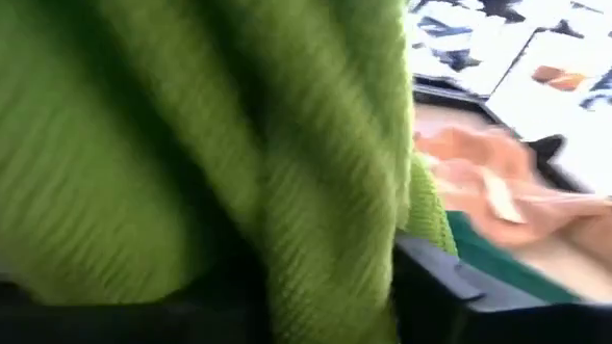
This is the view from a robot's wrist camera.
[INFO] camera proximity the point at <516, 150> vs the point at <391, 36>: The point at <391, 36>
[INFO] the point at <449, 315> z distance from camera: 65mm
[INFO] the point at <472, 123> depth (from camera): 496mm
